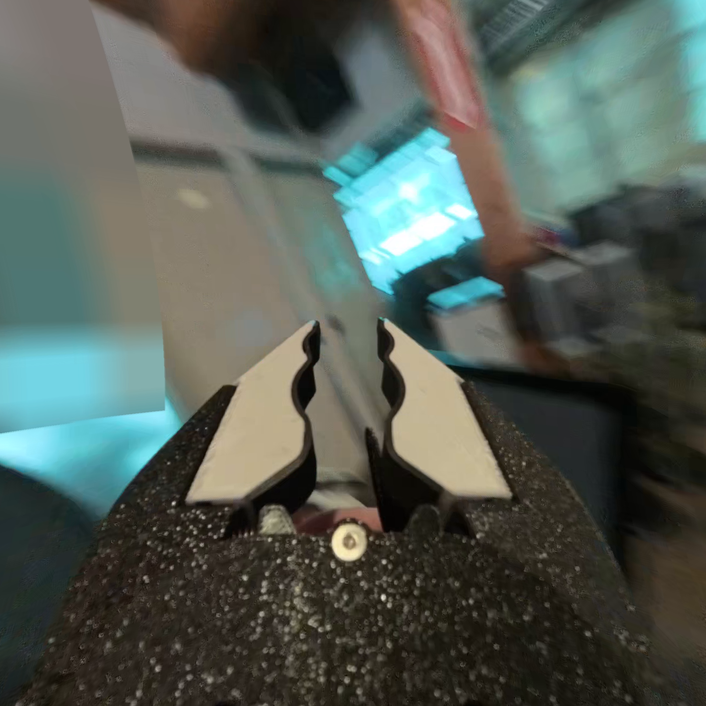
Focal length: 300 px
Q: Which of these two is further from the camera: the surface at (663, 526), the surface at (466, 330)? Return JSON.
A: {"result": "surface at (466, 330)"}
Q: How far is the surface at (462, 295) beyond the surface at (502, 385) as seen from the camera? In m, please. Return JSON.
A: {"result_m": 2.41}
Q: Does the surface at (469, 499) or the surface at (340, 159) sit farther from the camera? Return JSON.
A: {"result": "surface at (340, 159)"}
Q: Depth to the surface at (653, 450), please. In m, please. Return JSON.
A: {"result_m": 1.37}
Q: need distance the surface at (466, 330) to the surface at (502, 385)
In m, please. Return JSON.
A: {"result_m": 2.39}
